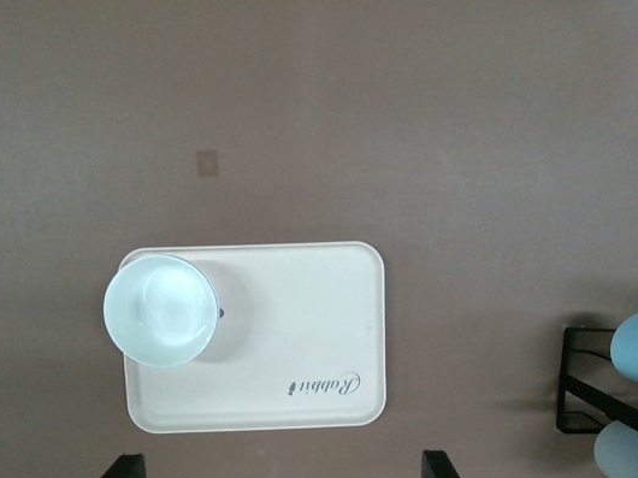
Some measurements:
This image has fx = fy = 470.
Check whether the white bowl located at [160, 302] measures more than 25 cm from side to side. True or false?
False.

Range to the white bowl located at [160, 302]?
The depth is 53.0 cm.

